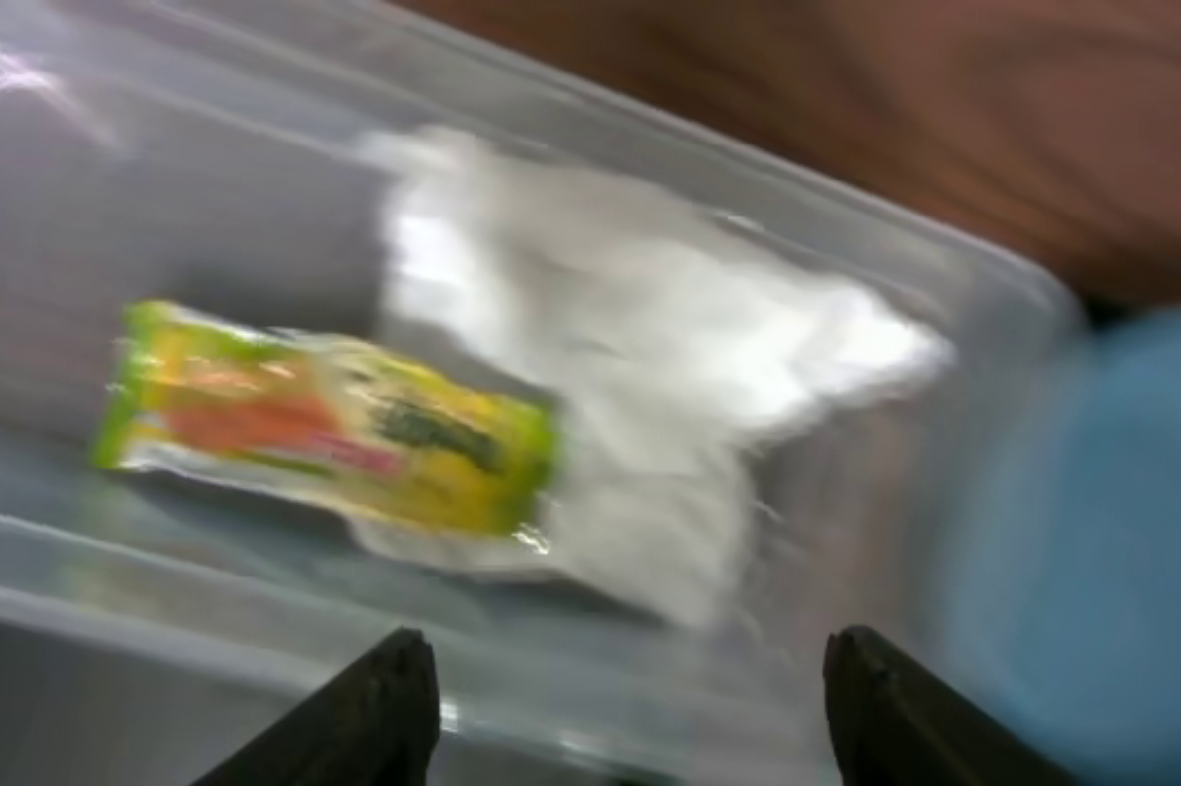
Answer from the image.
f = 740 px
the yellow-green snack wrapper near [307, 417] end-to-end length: 12.7 cm
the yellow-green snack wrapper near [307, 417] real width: 4.9 cm
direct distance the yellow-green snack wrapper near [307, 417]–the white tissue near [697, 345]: 11.9 cm
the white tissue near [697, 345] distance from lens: 22.8 cm
